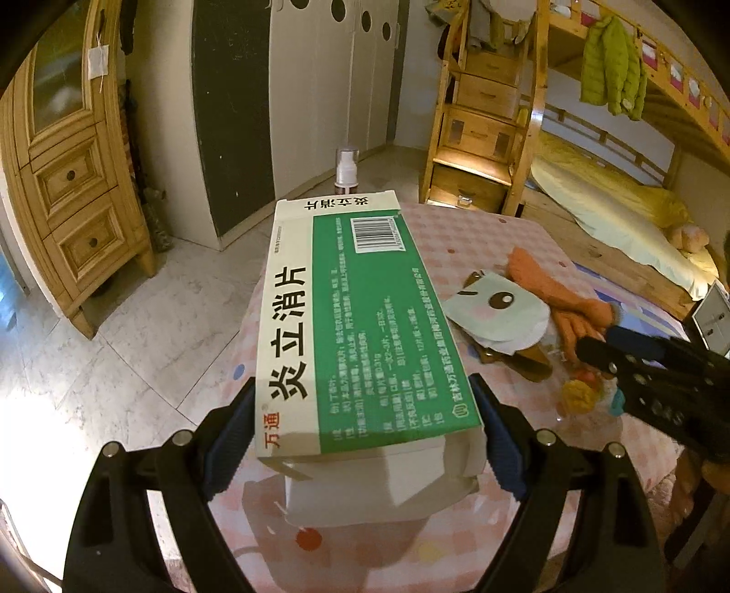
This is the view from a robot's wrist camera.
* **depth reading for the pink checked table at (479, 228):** 389 mm.
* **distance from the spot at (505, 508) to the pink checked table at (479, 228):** 369 mm.
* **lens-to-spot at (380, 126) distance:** 1977 mm.
